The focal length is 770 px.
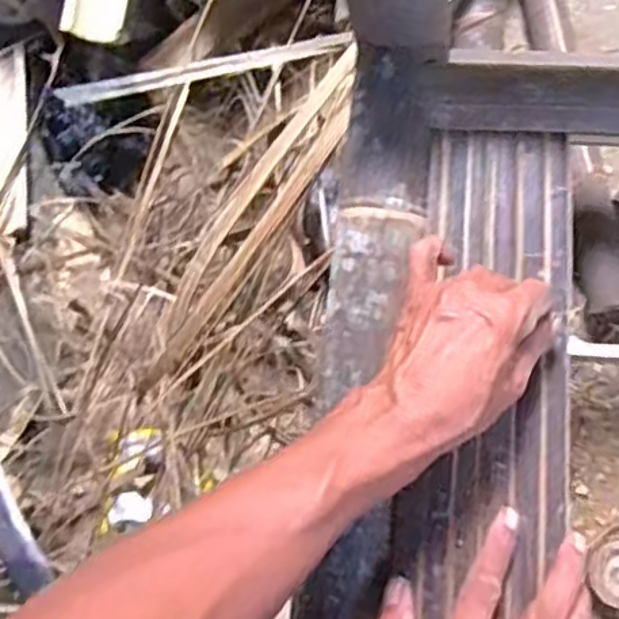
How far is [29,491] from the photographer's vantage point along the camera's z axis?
0.869 meters

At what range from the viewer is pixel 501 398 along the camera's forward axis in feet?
1.488

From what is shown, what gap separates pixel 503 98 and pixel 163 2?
0.521 m

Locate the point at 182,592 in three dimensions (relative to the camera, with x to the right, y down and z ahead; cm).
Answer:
(-5.2, 12.0, 38.2)

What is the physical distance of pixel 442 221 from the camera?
1.798ft

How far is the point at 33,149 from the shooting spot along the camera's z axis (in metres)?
0.923

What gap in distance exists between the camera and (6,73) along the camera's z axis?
0.939 metres

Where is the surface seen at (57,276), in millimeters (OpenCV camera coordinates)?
(-279, -45, 939)

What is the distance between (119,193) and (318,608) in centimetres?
54.6

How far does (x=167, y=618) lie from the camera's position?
37.7cm

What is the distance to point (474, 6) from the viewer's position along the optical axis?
2.731ft

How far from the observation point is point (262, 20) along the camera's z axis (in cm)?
87.8

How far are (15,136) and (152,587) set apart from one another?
69.1 cm

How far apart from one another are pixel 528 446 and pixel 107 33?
560 mm

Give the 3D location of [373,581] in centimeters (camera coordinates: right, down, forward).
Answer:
(4.3, 16.2, 51.3)

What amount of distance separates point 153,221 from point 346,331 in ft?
1.398

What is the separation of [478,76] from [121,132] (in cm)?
46.6

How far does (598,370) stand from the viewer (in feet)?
2.706
